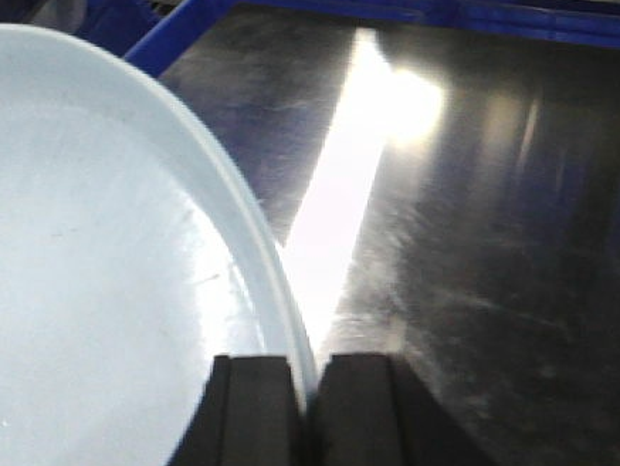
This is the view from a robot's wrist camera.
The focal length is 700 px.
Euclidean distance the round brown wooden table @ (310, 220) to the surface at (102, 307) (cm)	Round brown wooden table not found.
table (x, y)	(534, 247)
